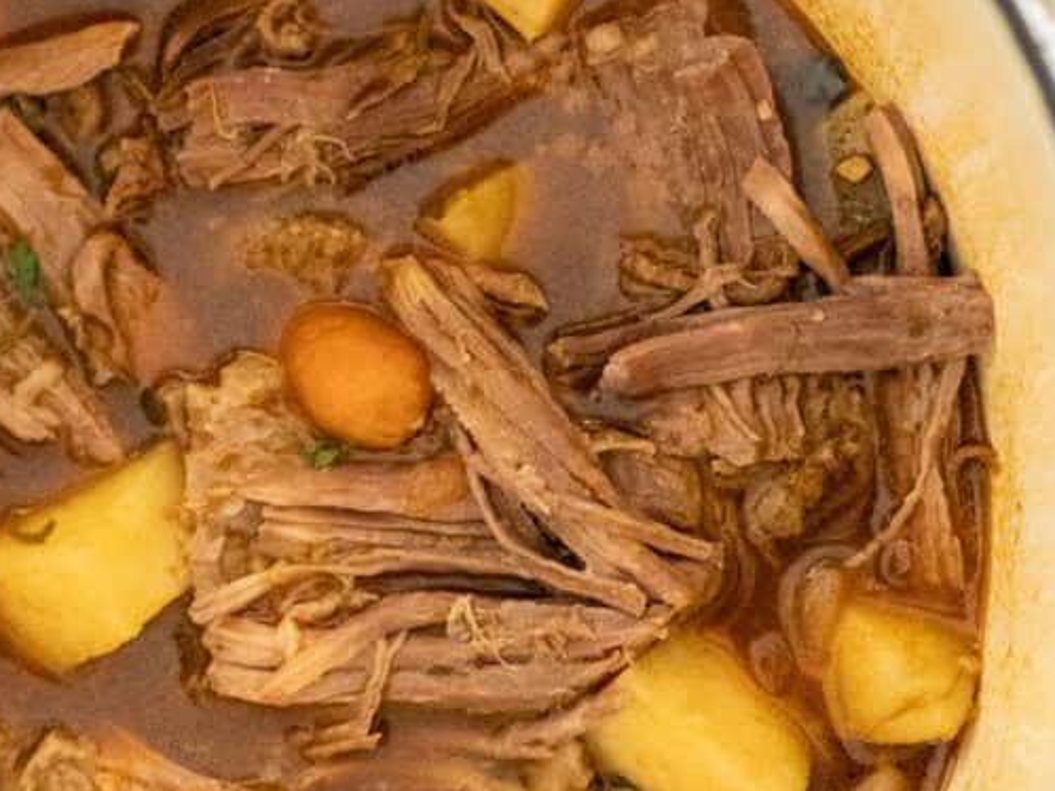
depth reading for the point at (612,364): 16.5 inches
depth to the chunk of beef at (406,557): 17.0 inches
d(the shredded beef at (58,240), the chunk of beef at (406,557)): 2.5 inches
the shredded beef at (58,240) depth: 16.6 inches
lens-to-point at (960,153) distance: 16.1 inches
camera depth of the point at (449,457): 16.9 inches
